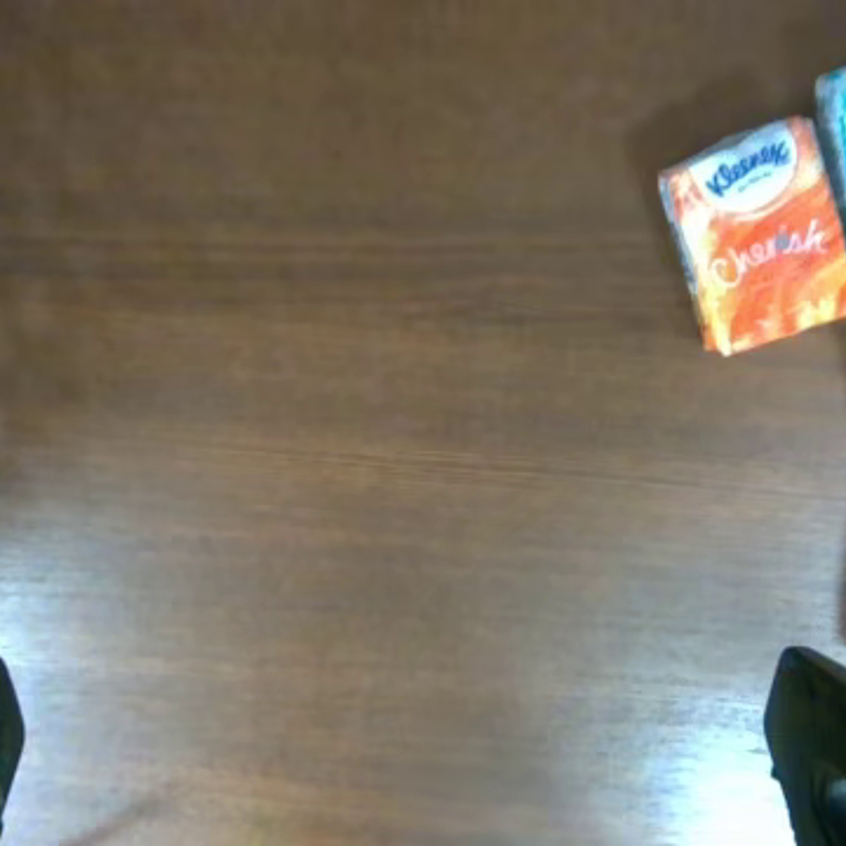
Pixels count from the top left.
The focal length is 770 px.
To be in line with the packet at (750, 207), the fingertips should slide 13 cm right.
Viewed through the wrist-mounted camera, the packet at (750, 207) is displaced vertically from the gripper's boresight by 2 cm up.
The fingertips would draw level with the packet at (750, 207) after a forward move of 22 cm.
